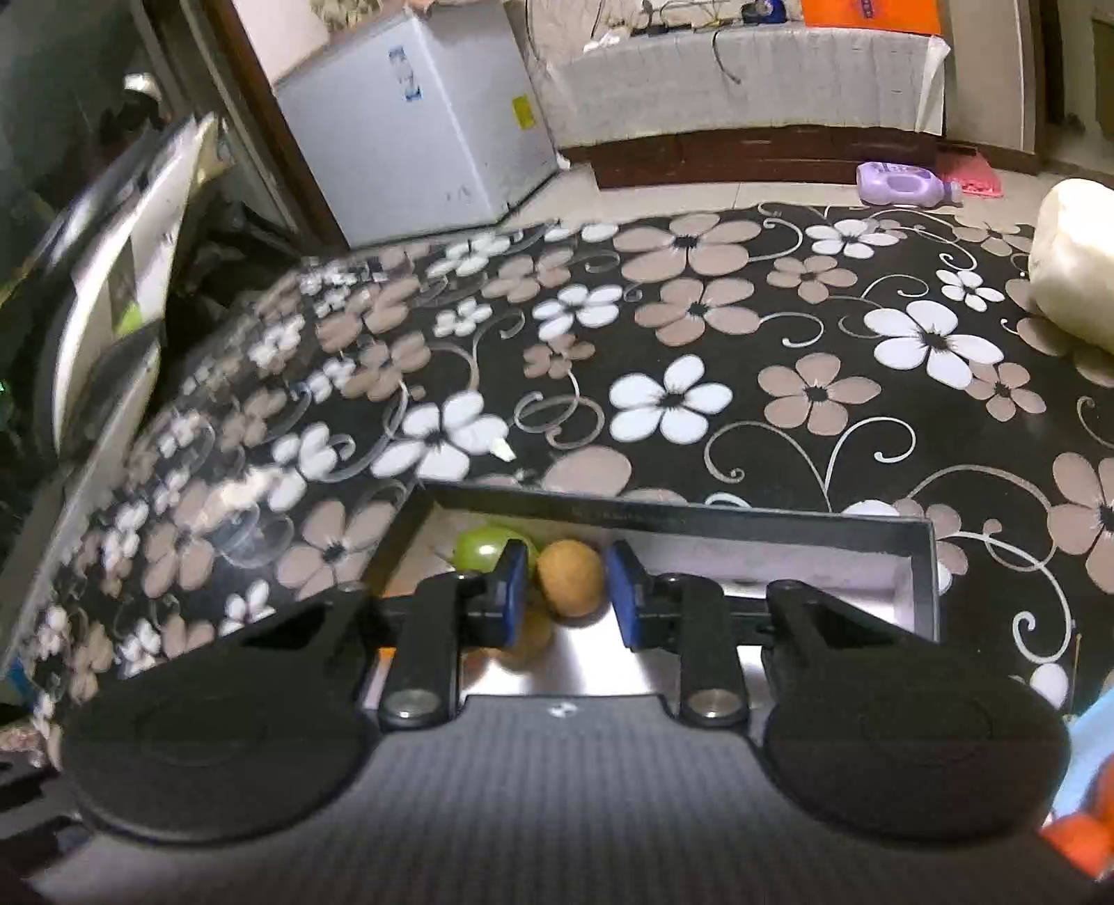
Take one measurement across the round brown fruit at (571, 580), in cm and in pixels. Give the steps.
Physical span ~ 2.6 cm
Endpoints: (571, 539), (571, 617)
Span in the image = 617 - 539 = 78 px
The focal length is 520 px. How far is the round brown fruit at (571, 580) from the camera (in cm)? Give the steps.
Depth = focal length * physical span / span in the image = 520 * 2.6 / 78 = 17.3 cm
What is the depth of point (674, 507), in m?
0.144
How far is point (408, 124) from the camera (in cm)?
145.6
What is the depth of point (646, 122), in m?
1.407
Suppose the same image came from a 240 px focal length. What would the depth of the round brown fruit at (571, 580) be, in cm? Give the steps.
Depth = focal length * physical span / span in the image = 240 * 2.6 / 78 = 8.0 cm
